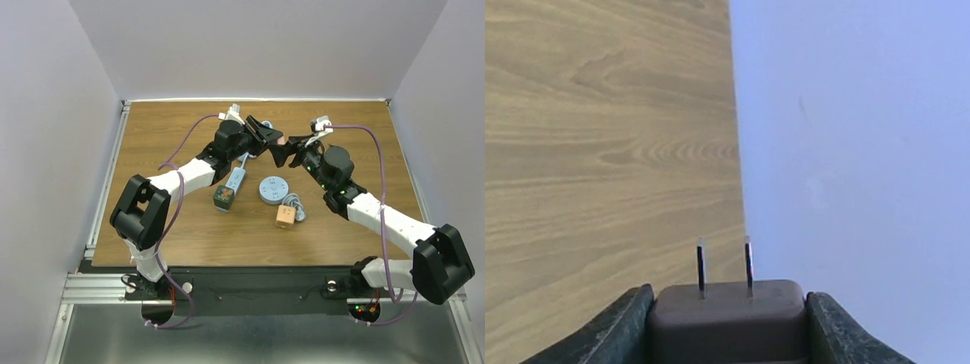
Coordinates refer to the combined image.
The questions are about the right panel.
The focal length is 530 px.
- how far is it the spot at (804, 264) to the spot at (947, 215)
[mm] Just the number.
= 189
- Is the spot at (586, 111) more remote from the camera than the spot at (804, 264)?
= No.
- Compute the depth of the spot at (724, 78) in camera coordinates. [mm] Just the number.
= 670
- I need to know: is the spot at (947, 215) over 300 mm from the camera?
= Yes.
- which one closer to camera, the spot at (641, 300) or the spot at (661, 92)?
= spot at (641, 300)
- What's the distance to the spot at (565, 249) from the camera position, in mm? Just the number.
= 387
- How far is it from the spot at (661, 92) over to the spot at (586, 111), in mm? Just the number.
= 120
